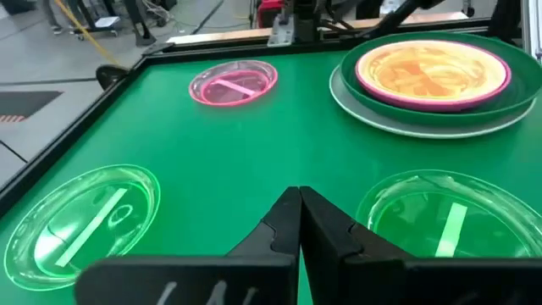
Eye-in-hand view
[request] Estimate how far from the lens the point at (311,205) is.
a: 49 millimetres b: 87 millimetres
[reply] b
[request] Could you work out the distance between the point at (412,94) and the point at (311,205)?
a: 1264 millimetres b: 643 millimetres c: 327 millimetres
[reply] c
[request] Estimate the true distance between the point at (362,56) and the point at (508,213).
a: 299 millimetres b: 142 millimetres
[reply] a
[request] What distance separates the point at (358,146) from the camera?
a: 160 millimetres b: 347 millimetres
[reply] b
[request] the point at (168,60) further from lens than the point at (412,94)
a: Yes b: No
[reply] a
